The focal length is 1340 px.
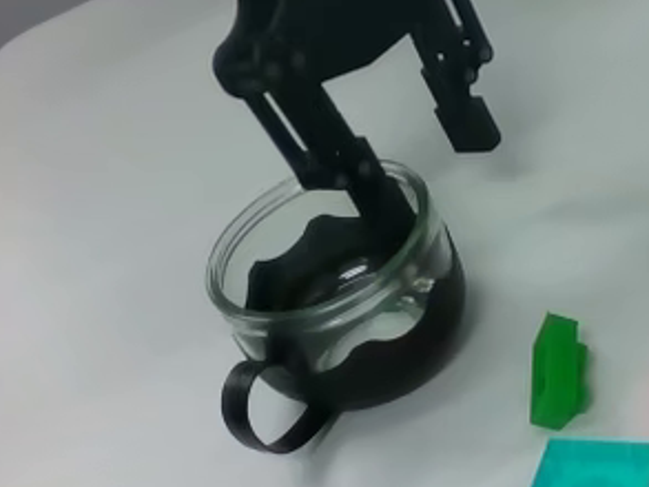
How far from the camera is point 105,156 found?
0.64 m

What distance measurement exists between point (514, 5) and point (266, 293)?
0.22 meters

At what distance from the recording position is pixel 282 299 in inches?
17.45

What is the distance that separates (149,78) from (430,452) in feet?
1.11

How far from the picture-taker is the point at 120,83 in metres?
0.69

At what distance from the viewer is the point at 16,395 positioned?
51.9 cm

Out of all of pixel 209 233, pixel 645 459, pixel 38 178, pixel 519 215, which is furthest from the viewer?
pixel 38 178

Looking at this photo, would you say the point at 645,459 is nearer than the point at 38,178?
Yes

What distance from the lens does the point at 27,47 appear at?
780 millimetres

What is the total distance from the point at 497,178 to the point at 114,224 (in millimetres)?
180

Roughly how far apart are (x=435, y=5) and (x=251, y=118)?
0.657 ft

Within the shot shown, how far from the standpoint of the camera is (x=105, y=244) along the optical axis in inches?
22.76

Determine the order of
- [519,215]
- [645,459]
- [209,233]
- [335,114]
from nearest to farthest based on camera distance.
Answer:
[645,459] → [335,114] → [519,215] → [209,233]

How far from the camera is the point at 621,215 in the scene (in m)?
0.45

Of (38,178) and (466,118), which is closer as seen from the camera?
(466,118)

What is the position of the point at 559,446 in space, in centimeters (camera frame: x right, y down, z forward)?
(6.5, 5.7, 37.0)

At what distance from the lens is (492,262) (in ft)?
1.51

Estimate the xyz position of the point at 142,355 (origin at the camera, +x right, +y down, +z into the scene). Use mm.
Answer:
(-66, 41, 505)

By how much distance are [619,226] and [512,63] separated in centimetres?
12.9

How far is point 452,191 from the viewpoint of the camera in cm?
50.2

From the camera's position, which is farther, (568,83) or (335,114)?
(568,83)

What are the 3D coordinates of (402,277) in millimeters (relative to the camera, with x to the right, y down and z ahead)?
(23, 10, 404)

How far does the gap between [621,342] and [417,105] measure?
186mm
